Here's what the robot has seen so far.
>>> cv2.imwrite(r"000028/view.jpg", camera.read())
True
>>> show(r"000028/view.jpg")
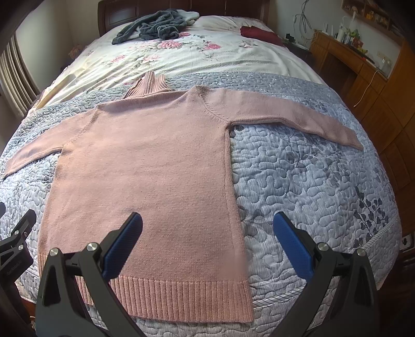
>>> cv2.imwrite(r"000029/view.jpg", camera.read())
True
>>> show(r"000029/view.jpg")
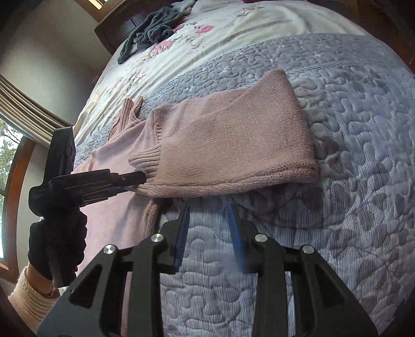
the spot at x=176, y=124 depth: 26.1 centimetres
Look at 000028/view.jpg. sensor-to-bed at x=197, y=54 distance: 60.6 centimetres
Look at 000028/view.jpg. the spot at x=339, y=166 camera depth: 28.4 centimetres
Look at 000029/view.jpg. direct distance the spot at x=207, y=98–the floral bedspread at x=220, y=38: 30.8 centimetres
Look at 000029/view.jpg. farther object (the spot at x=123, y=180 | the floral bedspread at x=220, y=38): the floral bedspread at x=220, y=38
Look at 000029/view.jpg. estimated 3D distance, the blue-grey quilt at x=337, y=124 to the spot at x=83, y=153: 77.4 centimetres
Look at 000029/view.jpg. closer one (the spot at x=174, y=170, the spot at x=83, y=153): the spot at x=174, y=170
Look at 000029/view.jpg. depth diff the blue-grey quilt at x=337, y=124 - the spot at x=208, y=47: -22.8 centimetres
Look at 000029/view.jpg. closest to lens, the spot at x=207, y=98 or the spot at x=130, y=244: the spot at x=130, y=244
